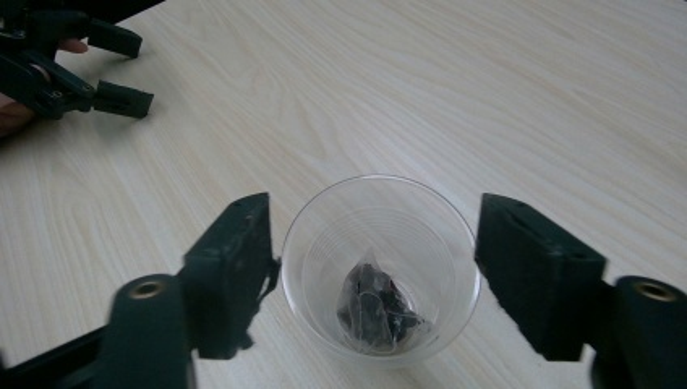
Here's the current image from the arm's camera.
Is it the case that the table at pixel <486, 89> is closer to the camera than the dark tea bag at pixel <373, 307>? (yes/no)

no

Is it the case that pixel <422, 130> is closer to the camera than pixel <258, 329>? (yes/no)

no

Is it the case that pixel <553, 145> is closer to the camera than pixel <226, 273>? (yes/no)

no

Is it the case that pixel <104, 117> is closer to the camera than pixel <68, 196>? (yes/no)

no

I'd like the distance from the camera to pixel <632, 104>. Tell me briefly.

It's 10.6 inches away.

